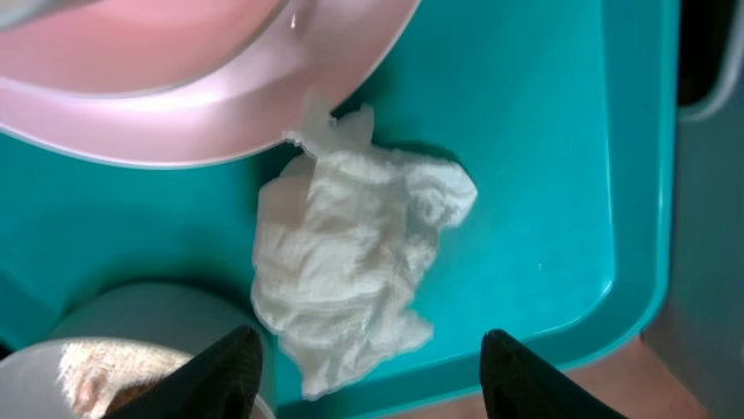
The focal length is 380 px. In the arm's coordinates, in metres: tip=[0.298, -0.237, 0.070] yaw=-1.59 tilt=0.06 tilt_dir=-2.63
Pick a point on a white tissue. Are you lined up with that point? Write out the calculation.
White tissue: at (360, 203)
Spot straight below the gripper: (367, 284)
Error right in the image ≈ -0.002 m
Error up in the image ≈ 0.024 m
Image right, in the arm's axes = (cos(yaw), sin(yaw)) = (cos(-1.59), sin(-1.59)) = (-0.019, -1.000)
Image up, in the arm's axes = (-sin(yaw), cos(yaw)) = (1.000, -0.019)
Move = error right * image right + error up * image up = -0.002 * (-0.019, -1.000) + 0.024 * (1.000, -0.019) = (0.024, 0.002) m
Target = tip + move = (0.298, -0.237) + (0.024, 0.002) = (0.322, -0.235) m
Length of the move = sqrt(0.024^2 + 0.002^2) = 0.024 m
Lined up (within 0.02 m)? 0.024 >= 0.02, so no
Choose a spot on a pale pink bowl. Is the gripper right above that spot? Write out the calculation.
Pale pink bowl: at (117, 47)
Spot straight below the gripper: (367, 284)
Error right in the image ≈ -0.076 m
Error up in the image ≈ 0.064 m
Image right, in the arm's axes = (cos(yaw), sin(yaw)) = (cos(-1.59), sin(-1.59)) = (-0.019, -1.000)
Image up, in the arm's axes = (-sin(yaw), cos(yaw)) = (1.000, -0.019)
Move = error right * image right + error up * image up = -0.076 * (-0.019, -1.000) + 0.064 * (1.000, -0.019) = (0.065, 0.075) m
Target = tip + move = (0.298, -0.237) + (0.065, 0.075) = (0.363, -0.162) m
Length of the move = sqrt(0.065^2 + 0.075^2) = 0.099 m
Lined up (within 0.02 m)? 0.099 >= 0.02, so no
